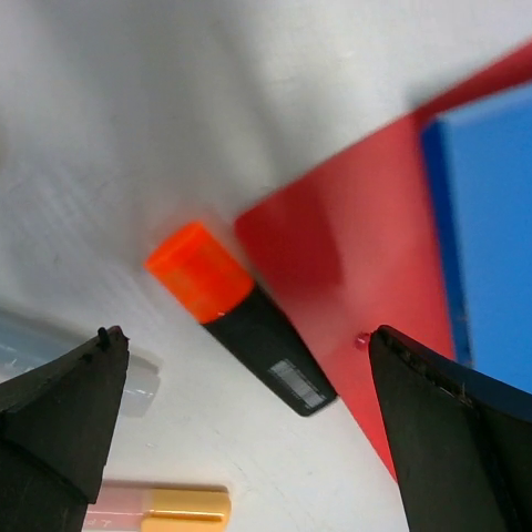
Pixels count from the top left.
If I draw an arrow from the red folder to the gripper, does it point right or left? Left
If you cut the photo in half but wanted to keep the red folder, which half would you throw away, right or left? Left
